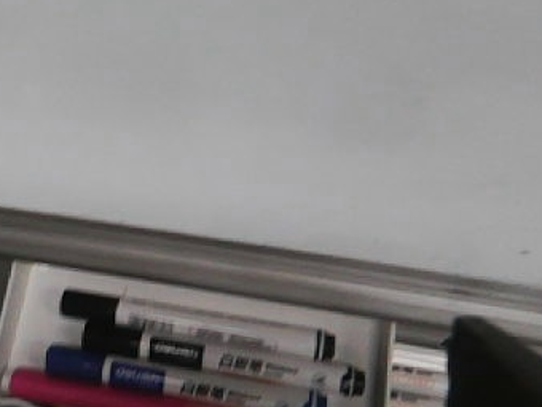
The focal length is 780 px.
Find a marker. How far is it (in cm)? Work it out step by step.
Position in the image: (160, 318)
Edges: (60, 302), (334, 347)
Size in pixels = sqrt((334 - 60)^2 + (347 - 302)^2) = 278 px
Actual size ≈ 14.5 cm
Depth = focal length * actual size / size in pixels = 780 * 14.5 / 278 = 40.7 cm
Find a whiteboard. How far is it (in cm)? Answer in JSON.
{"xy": [357, 31], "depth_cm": 21.8}
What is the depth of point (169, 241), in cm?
25.9
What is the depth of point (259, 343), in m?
0.397
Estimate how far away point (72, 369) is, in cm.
40.3
